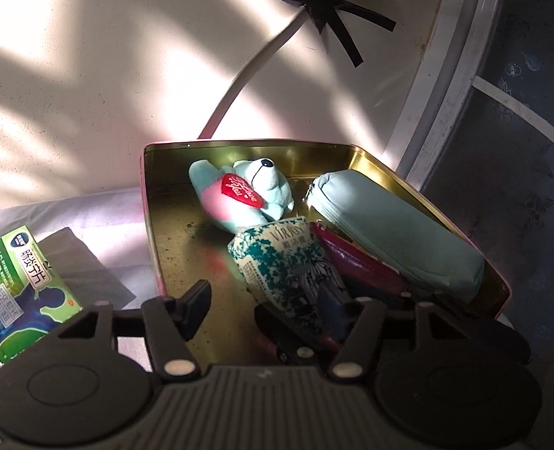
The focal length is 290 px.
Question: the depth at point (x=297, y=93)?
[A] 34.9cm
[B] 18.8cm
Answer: A

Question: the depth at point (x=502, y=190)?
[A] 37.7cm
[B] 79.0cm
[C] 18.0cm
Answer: A

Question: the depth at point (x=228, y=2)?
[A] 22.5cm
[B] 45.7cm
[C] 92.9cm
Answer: A

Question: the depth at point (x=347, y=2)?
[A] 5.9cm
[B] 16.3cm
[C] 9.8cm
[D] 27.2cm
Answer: D

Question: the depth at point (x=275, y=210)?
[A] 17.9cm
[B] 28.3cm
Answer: B

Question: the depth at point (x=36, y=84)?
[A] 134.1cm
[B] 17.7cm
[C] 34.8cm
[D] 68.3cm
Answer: B

